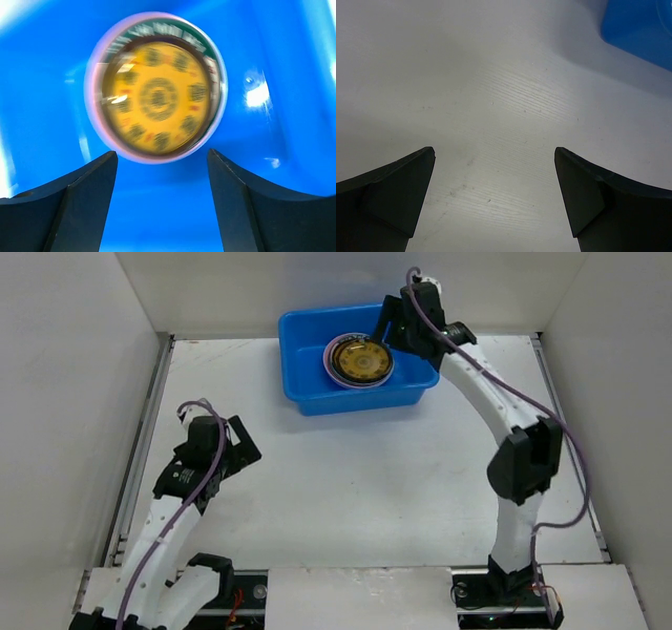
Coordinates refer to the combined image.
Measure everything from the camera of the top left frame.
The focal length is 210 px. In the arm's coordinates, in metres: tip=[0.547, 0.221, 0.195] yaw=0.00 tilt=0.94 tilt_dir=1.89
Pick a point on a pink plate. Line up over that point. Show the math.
Pink plate: at (109, 130)
Spot straight below the gripper: (206, 141)
Gap right in the image ≈ -0.133 m
Gap up in the image ≈ 0.016 m
Image right, in the arm's axes = (cos(yaw), sin(yaw)) = (cos(0.00), sin(0.00)) = (1.000, 0.000)
Image up, in the arm's axes = (-sin(yaw), cos(yaw)) = (0.000, 1.000)
Move = gap right · image right + gap up · image up = -0.133 · (1.000, 0.000) + 0.016 · (0.000, 1.000) = (-0.133, 0.016) m
Goal = tip + move = (0.547, 0.221) + (-0.133, 0.016) = (0.414, 0.237) m
Distance to move = √((-0.133)² + 0.016²) = 0.134 m
Lined up before the move (within 0.02 m)? 0.134 ≥ 0.02, so no
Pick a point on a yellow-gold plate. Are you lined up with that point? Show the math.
Yellow-gold plate: at (154, 99)
Spot straight below the gripper: (206, 141)
Gap right in the image ≈ -0.066 m
Gap up in the image ≈ 0.057 m
Image right, in the arm's axes = (cos(yaw), sin(yaw)) = (cos(0.00), sin(0.00)) = (1.000, 0.000)
Image up, in the arm's axes = (-sin(yaw), cos(yaw)) = (0.000, 1.000)
Move = gap right · image right + gap up · image up = -0.066 · (1.000, 0.000) + 0.057 · (0.000, 1.000) = (-0.066, 0.057) m
Goal = tip + move = (0.547, 0.221) + (-0.066, 0.057) = (0.481, 0.278) m
Distance to move = √((-0.066)² + 0.057²) = 0.087 m
Lined up (within 0.02 m)? 0.087 ≥ 0.02, so no
